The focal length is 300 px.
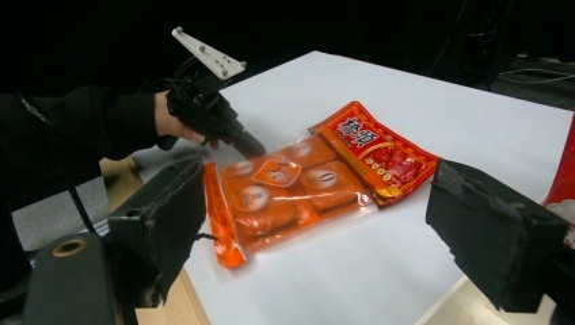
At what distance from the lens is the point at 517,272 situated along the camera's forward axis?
0.202 ft

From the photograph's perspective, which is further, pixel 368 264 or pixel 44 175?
pixel 44 175

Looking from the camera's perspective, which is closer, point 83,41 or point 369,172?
point 369,172

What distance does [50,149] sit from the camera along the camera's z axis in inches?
14.12

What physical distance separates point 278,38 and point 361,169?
4.021 feet

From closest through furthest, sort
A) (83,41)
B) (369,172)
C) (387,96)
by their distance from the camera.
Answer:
(369,172), (387,96), (83,41)

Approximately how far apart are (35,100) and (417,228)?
45.7 centimetres

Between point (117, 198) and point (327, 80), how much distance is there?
430 millimetres

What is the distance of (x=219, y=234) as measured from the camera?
0.308 m

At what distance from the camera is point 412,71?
5.103 ft

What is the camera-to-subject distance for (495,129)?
0.384 meters

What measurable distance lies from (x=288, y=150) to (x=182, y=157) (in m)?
0.174

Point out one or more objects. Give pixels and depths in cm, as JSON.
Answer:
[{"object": "orange packet", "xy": [285, 194], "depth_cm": 33.7}, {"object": "red packet", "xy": [380, 150], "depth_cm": 35.7}]

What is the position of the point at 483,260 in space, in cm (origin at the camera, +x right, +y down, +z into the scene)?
(4.7, 2.4, 7.0)

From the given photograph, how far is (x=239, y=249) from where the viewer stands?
292 mm

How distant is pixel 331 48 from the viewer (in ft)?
5.414

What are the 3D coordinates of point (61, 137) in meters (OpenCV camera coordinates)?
(-0.273, -0.030, 0.355)

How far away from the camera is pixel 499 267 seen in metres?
0.065
